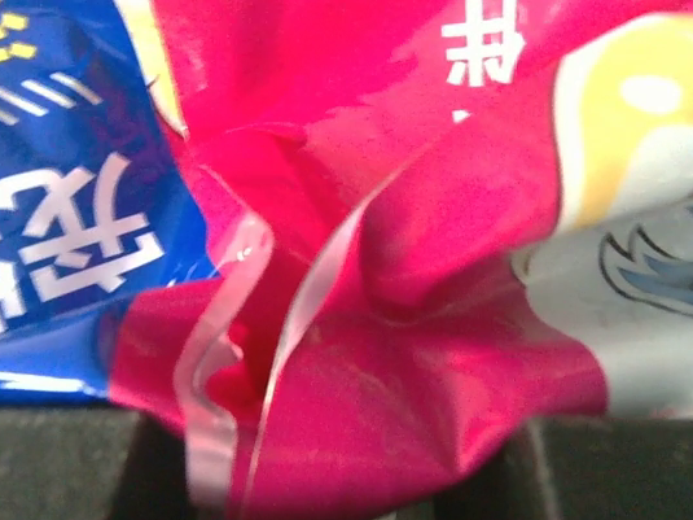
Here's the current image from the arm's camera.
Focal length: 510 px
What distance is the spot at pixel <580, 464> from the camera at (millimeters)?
Around 32 mm.
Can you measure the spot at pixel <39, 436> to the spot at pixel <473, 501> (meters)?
Just about 0.040 m.
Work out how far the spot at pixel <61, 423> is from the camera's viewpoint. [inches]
1.3 in from the camera.
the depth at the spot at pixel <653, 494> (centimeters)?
It's 3.0 cm away.
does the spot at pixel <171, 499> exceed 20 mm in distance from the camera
Yes.
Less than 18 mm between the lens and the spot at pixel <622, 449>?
No.
